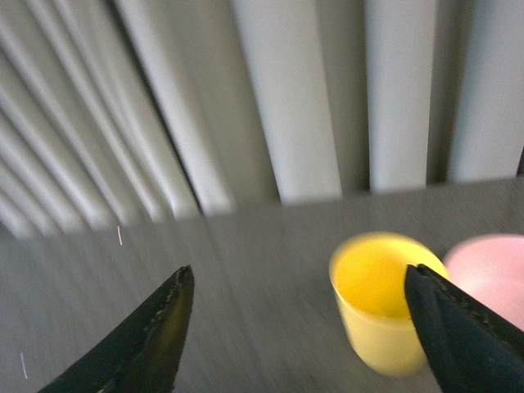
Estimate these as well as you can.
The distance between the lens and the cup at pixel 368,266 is 254 millimeters.
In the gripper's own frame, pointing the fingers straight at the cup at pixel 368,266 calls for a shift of 75 millimeters right and 102 millimeters down.
